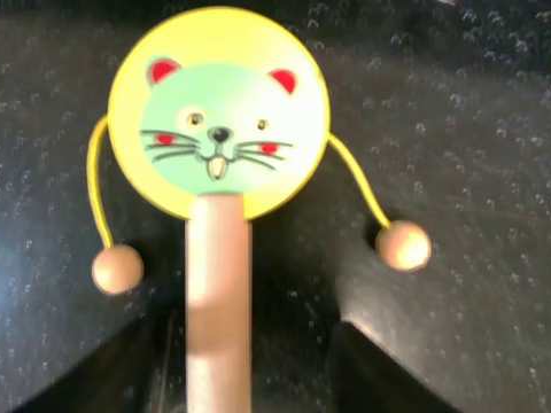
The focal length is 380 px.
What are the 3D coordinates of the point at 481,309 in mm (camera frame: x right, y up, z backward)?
(53, -27, -101)

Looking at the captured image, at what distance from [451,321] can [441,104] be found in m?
0.055

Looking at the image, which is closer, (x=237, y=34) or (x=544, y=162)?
(x=237, y=34)

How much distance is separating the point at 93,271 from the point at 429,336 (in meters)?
0.085

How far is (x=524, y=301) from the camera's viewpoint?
0.102 m

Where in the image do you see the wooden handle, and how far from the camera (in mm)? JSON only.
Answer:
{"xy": [218, 299], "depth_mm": 74}

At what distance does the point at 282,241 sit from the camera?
0.311ft

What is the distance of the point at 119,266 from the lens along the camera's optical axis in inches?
3.22

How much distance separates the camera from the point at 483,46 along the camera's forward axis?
0.323 feet

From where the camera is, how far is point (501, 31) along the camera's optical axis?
0.324 feet

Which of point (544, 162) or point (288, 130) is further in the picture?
point (544, 162)

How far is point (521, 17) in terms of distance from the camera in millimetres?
99

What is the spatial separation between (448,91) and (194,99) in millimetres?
65

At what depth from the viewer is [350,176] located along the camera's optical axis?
3.79 inches

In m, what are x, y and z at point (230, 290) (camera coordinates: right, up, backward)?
(-0.009, -0.017, -0.075)

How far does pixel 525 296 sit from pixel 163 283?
9.3 cm

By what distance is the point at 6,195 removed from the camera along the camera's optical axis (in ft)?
0.285

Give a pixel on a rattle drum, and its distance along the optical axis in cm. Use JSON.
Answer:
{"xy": [218, 109], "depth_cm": 7.2}
